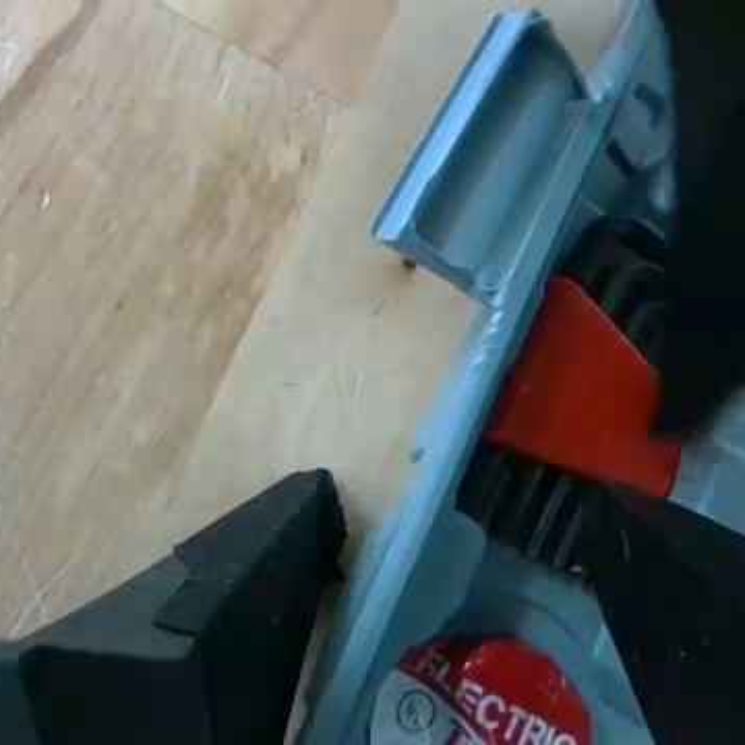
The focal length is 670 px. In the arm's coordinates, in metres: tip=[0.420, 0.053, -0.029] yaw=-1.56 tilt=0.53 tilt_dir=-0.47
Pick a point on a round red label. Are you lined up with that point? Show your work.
Round red label: pixel (477, 694)
Going straight down, the gripper lands at: (450, 496)
Offset right in the picture ≈ 0.000 m
Offset up in the picture ≈ -0.028 m
Picture right, in the arm's axes = (cos(yaw), sin(yaw)) = (cos(-1.56), sin(-1.56)) = (0.011, -1.000)
Picture up, in the arm's axes = (-sin(yaw), cos(yaw)) = (1.000, 0.011)
Move = offset right * picture right + offset up * picture up = 0.000 * (0.011, -1.000) + (-0.028) * (1.000, 0.011) = (-0.028, 0.000) m
Goal = tip + move = (0.420, 0.053) + (-0.028, 0.000) = (0.392, 0.053) m
Length of the move = sqrt((-0.028)^2 + 0.000^2) = 0.028 m
Lined up (within 0.02 m)? 0.028 >= 0.02, so no
